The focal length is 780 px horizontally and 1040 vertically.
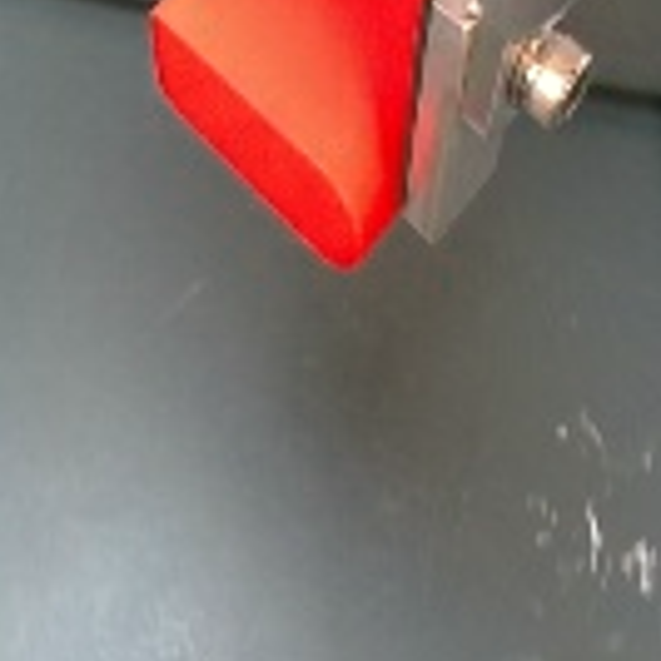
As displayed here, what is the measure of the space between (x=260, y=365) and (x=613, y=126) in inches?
6.12

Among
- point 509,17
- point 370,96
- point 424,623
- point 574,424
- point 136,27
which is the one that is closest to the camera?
point 509,17

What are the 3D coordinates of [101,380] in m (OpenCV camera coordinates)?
(-0.074, 0.012, 0.249)

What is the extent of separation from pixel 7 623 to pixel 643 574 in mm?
186

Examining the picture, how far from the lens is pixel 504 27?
10.8 cm

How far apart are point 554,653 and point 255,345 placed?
0.369 feet

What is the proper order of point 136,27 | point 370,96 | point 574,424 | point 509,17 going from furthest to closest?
point 136,27 > point 574,424 > point 370,96 > point 509,17

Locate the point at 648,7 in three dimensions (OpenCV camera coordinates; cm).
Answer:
(11.9, -9.1, 28.6)

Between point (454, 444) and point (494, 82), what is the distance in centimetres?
15.0

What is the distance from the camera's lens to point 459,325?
26.7cm

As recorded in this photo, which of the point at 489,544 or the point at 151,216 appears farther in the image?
the point at 151,216

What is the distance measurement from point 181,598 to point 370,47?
14.4 cm

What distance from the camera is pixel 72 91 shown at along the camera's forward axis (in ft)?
0.942

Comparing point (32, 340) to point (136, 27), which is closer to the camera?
point (32, 340)

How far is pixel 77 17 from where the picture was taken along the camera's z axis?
30.0 centimetres

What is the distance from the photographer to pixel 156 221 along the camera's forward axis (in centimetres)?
27.1

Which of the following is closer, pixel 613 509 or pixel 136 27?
pixel 613 509

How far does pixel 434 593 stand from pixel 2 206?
0.575 ft

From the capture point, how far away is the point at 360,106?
0.129 meters

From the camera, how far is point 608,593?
0.788ft

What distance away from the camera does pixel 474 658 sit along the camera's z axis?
231 millimetres

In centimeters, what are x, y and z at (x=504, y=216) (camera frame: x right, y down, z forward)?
(6.3, -3.2, 28.3)

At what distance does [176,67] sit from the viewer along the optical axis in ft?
0.460
